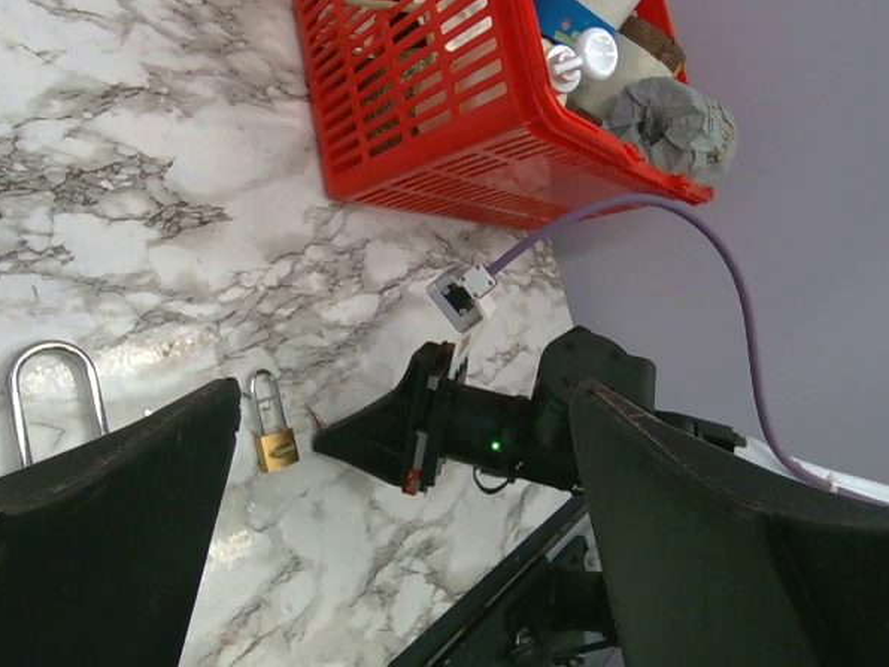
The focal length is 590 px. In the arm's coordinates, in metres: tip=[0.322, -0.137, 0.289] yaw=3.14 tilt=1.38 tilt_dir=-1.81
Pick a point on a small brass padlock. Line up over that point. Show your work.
Small brass padlock: at (276, 446)
Where the gripper would land: (29, 476)
Gap right in the picture ≈ 0.150 m
Gap up in the picture ≈ 0.034 m
Picture right, in the arm's axes = (cos(yaw), sin(yaw)) = (cos(3.14), sin(3.14)) = (-1.000, 0.002)
Picture up, in the arm's axes = (-sin(yaw), cos(yaw)) = (-0.002, -1.000)
Move = gap right × picture right + gap up × picture up = 0.150 × (-1.000, 0.002) + 0.034 × (-0.002, -1.000) = (-0.150, -0.034) m
Goal = tip + move = (0.322, -0.137) + (-0.150, -0.034) = (0.172, -0.171) m
Length of the move = √((-0.150)² + (-0.034)²) = 0.154 m
Lined up before moving (within 0.02 m)? 0.154 ≥ 0.02, so no
